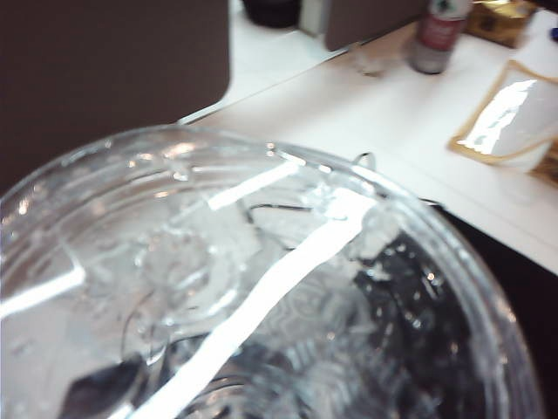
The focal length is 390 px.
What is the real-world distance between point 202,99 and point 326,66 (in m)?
0.272

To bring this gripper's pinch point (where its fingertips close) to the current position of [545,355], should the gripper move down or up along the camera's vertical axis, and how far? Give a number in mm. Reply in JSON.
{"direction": "down", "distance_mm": 94}

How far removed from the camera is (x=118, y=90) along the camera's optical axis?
17.79 inches

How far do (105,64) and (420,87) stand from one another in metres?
0.499

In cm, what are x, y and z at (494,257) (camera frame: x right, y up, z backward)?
(22.8, -5.1, -43.6)

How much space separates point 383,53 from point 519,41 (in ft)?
0.936

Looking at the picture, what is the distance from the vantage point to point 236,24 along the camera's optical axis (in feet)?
2.675

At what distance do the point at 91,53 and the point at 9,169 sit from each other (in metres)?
0.149

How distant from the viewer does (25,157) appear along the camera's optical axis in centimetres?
42.2

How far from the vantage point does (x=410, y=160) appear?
0.548m

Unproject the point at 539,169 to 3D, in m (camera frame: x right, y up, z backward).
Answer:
(0.337, 0.054, -0.530)

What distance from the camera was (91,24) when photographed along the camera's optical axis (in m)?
0.392

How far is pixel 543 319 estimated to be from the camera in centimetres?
38.7

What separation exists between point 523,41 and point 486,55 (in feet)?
0.421

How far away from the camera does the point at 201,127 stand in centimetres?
56.8

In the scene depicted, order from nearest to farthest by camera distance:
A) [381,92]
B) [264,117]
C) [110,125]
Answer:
[110,125] < [264,117] < [381,92]

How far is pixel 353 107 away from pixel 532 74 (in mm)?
371

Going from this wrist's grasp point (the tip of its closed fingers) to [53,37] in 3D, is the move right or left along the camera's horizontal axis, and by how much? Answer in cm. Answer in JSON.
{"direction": "left", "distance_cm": 21.0}

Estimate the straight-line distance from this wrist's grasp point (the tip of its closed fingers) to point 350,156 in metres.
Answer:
0.474

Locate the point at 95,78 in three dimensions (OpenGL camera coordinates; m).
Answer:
(-0.204, 0.141, -0.426)

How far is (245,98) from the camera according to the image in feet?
2.072

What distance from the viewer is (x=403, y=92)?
26.32 inches

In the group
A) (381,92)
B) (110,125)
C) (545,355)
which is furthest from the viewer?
(381,92)

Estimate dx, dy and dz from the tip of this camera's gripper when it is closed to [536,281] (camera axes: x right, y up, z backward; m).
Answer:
(0.272, -0.036, -0.322)

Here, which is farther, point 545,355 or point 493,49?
point 493,49

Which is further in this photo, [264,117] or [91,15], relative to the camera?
[264,117]
